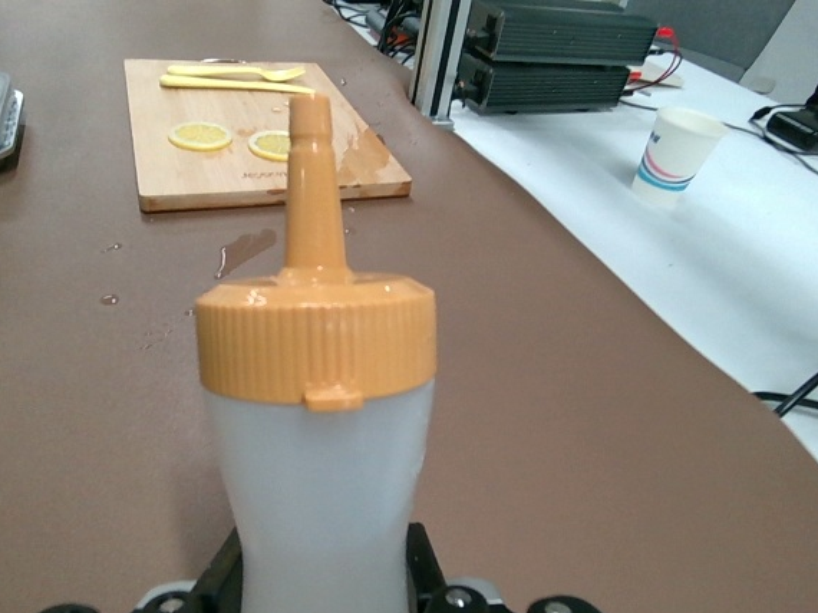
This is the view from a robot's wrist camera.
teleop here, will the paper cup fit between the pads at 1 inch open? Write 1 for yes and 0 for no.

0

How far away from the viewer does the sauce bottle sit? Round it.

5 inches

